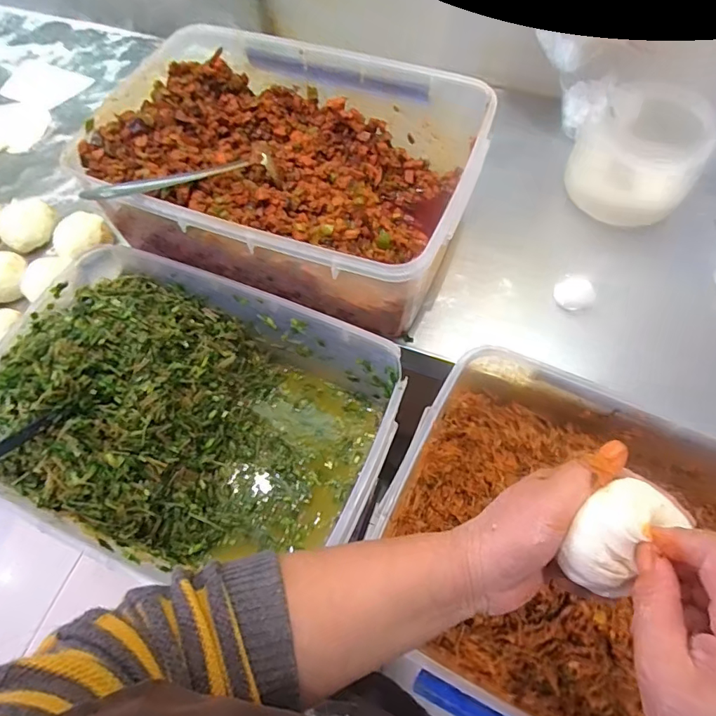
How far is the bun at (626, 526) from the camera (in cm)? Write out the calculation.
Opposite edges: (660, 491), (573, 582)
True size: about 7.1 cm
Size in the image = sqrt((660 - 573)^2 + (582 - 491)^2) = 126 px
Focal length: about 490 px
Distance from the camera = focal length * true size / size in the image = 490 * 7.1 / 126 = 27.6 cm
